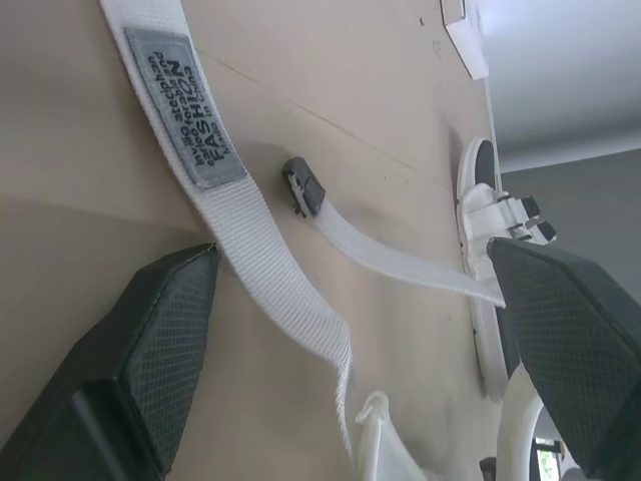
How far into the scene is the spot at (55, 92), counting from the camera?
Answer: ~0.075 m.
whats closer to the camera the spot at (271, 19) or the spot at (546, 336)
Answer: The spot at (546, 336).
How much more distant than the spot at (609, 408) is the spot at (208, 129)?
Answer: ~0.037 m.
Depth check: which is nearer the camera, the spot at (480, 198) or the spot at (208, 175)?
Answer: The spot at (208, 175).
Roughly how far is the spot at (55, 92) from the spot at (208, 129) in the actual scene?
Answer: ~0.033 m.
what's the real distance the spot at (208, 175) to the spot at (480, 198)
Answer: ~0.282 m.
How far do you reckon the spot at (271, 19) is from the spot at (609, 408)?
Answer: ~0.143 m.
